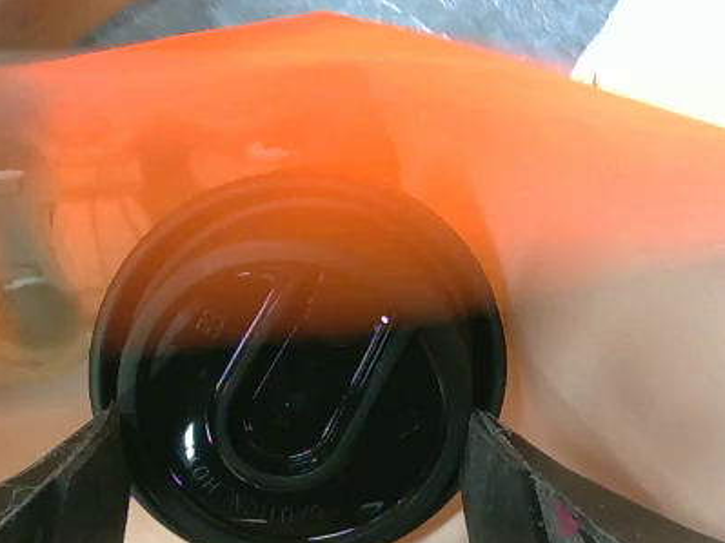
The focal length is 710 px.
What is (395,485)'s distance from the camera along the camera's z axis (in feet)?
0.488

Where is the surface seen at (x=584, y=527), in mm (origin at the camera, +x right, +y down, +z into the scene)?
(27, 31, 86)

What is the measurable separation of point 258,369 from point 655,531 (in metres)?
0.082

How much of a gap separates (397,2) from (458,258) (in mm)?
265

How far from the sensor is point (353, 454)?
0.482ft

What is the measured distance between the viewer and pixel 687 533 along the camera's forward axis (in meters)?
0.088

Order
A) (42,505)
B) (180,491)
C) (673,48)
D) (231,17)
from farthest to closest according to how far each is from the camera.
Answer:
(231,17) → (673,48) → (180,491) → (42,505)

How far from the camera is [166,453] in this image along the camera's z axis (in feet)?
0.465

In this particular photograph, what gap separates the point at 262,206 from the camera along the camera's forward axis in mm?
150

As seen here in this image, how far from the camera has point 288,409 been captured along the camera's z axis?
0.477ft

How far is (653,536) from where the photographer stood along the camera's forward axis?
0.084 meters

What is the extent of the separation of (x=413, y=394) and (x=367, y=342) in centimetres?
1.5

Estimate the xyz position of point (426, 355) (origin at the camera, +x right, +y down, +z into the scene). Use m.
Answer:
(0.013, 0.017, 0.148)

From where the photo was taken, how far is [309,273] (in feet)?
0.493

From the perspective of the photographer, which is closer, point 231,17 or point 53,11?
point 53,11

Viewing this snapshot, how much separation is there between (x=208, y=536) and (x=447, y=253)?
0.079 metres

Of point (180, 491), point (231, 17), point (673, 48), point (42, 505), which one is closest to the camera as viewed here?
point (42, 505)

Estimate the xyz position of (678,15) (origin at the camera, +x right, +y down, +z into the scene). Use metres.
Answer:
(0.086, -0.070, 0.207)

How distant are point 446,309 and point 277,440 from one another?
45 mm

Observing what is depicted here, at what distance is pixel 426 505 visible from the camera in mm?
148

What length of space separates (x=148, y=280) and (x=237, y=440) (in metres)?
0.038

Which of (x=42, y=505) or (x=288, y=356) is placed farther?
(x=288, y=356)

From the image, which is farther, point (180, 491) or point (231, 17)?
point (231, 17)
